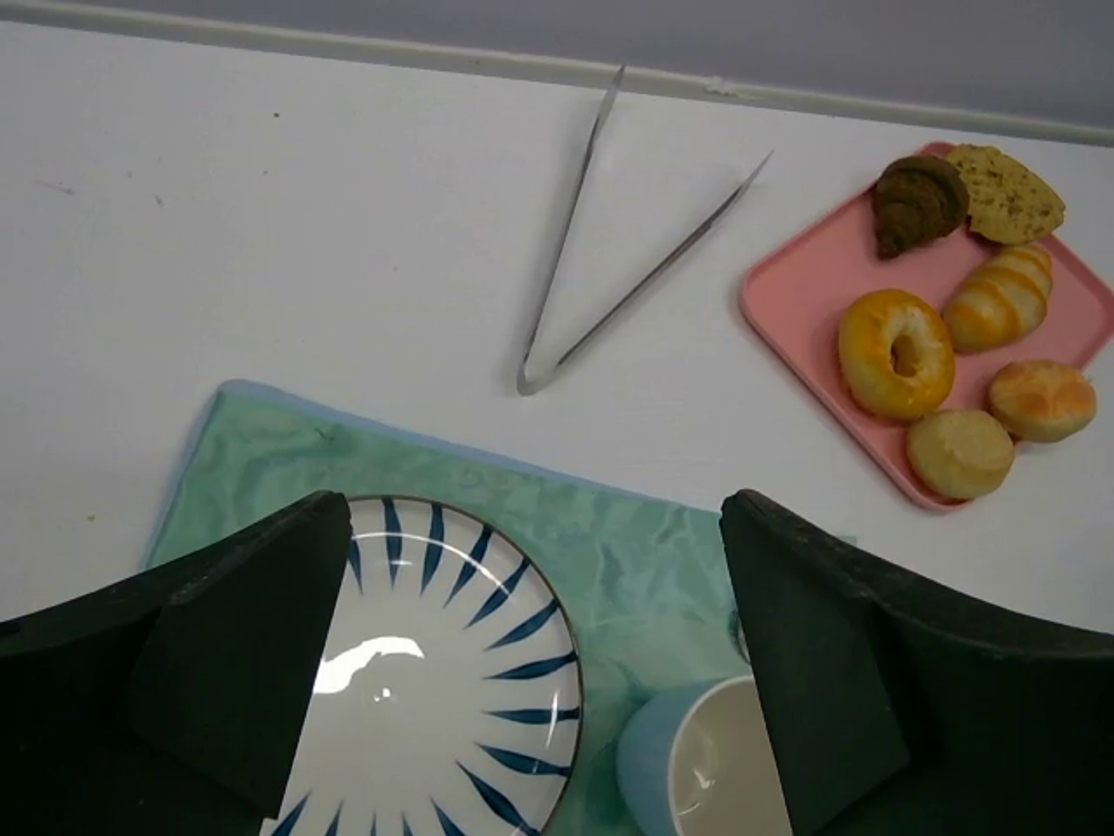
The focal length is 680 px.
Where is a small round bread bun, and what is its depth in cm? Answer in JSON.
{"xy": [1041, 399], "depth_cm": 45.8}
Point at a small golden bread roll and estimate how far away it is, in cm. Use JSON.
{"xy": [999, 303], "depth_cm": 49.7}
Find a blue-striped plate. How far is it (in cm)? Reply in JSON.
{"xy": [442, 727], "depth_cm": 33.7}
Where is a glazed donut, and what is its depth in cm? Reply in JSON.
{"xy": [895, 347], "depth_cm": 47.6}
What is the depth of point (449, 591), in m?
0.360
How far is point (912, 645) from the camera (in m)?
0.072
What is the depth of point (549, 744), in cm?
34.2
